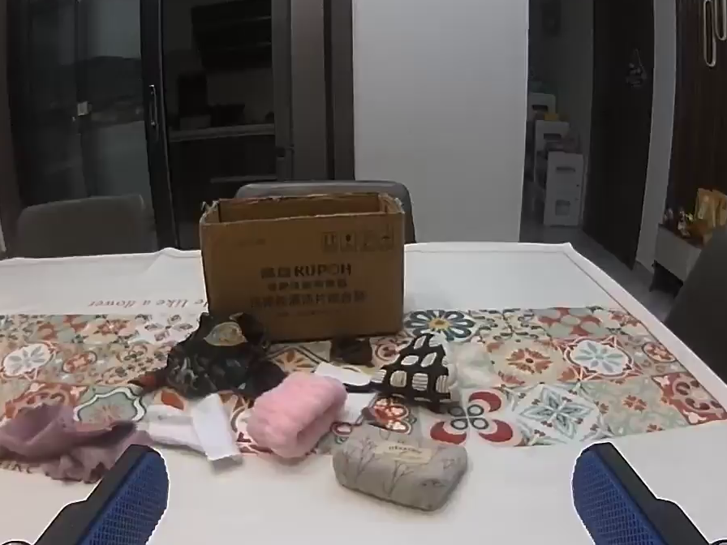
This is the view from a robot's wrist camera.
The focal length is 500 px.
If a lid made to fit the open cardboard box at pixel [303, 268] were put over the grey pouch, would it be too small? no
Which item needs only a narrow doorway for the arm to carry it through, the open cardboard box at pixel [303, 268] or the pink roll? the pink roll
